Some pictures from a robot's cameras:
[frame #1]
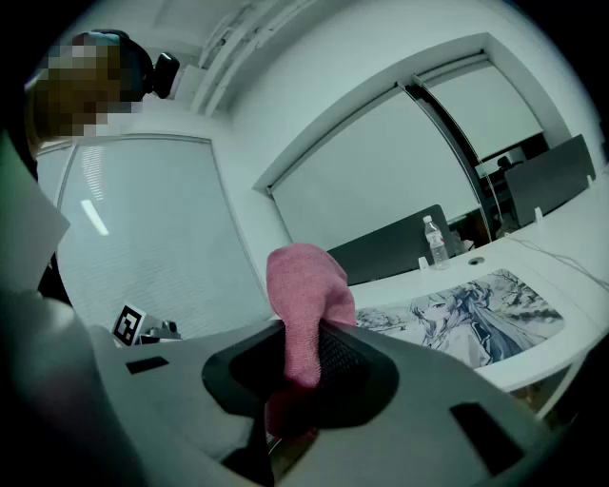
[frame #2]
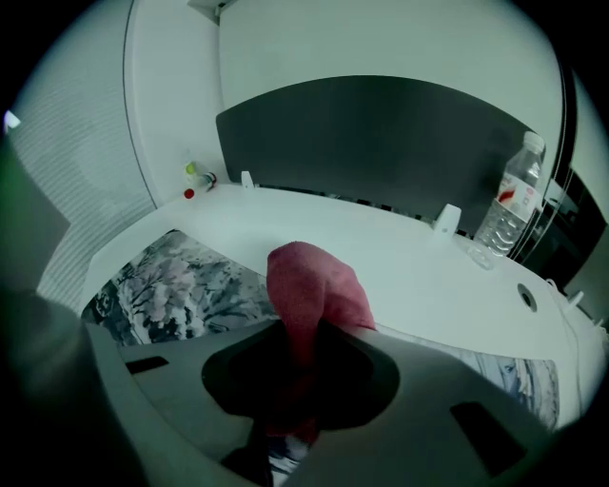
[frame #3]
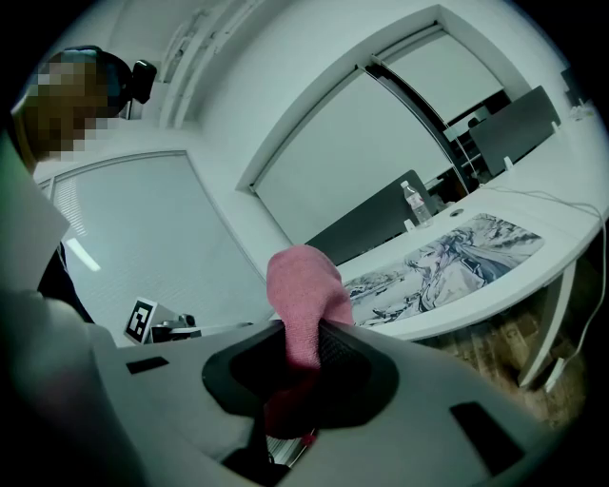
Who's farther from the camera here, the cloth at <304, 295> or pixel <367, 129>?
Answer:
pixel <367, 129>
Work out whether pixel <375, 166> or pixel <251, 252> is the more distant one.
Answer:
pixel <251, 252>
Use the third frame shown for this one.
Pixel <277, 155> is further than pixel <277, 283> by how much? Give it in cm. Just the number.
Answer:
93.1
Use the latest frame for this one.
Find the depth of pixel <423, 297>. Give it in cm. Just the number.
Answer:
27.3
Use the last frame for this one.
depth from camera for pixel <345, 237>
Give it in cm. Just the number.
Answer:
82.9
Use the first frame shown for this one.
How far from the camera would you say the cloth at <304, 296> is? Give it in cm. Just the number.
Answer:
10.3
